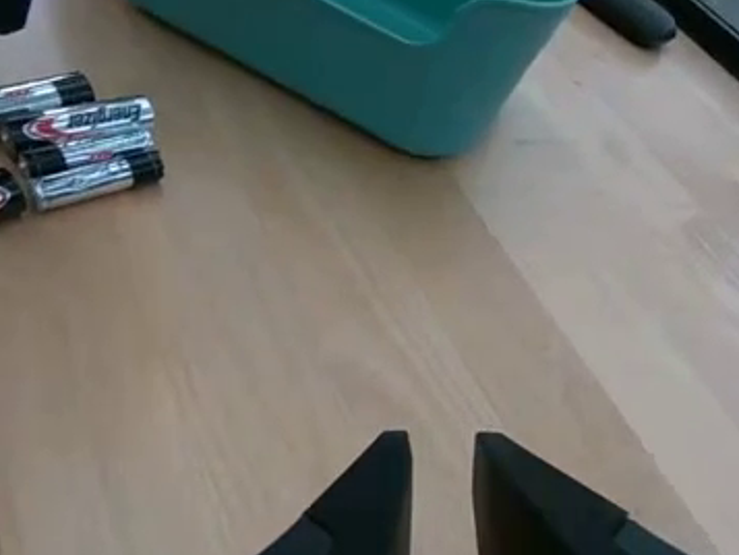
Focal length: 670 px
[request] how far the teal bin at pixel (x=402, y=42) from gripper fingers
Give it in centimetres.
[reply] 18.5 cm
[request] How far should you strafe to line up with the dark battery at pixel (x=125, y=114) (centimetres)?
[reply] left: 10.0 cm
[request] Which way should you move, and how far in each direction, so you point directly at the silvery battery at pixel (x=135, y=168) (centimetres)?
[reply] left: 9.3 cm / up: 3.0 cm
[request] What's the approach-axis offset to the silvery battery at pixel (x=135, y=168) from the fingertips (centimetres)?
[reply] 13.3 cm
